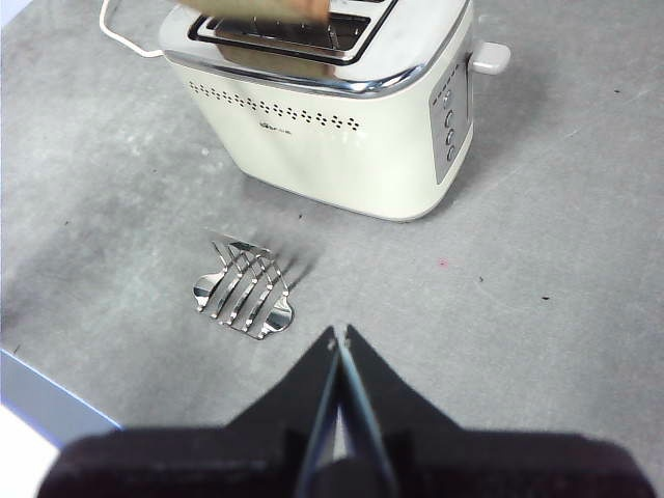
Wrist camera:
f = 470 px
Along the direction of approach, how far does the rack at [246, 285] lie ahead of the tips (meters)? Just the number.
0.313

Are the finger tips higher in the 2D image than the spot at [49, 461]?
yes

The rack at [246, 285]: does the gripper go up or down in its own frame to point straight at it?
down

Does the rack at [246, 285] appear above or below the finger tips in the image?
above

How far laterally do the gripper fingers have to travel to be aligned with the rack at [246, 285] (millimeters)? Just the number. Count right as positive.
-93

